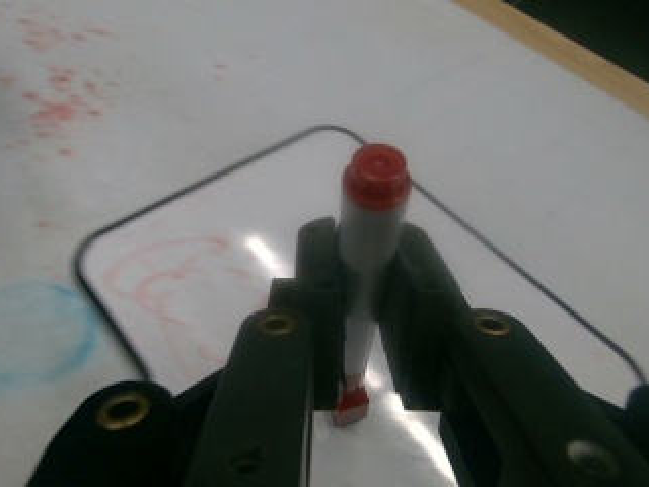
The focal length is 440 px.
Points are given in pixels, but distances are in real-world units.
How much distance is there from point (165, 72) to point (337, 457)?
0.768 feet

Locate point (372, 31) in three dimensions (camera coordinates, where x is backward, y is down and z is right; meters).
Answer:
(-0.332, -0.160, 0.036)

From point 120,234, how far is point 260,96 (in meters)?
0.124

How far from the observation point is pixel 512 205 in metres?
0.244

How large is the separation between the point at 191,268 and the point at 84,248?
4.7 cm

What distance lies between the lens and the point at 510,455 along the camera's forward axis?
0.054m

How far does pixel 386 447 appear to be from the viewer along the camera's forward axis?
6.10 inches

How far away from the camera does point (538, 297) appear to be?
0.206 m

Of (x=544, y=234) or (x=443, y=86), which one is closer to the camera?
(x=544, y=234)

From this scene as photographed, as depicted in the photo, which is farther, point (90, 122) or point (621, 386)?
point (90, 122)

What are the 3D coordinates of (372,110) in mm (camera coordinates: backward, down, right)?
(-274, -82, 30)

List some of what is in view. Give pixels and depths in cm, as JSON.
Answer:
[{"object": "marker", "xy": [370, 234], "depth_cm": 8.3}]

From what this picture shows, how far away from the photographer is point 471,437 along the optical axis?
66 mm

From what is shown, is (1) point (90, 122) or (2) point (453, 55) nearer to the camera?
(1) point (90, 122)

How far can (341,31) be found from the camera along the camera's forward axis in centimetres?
32.5

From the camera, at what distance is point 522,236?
231mm

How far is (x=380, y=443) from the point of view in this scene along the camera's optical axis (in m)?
0.155

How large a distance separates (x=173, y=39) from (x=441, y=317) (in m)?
0.282
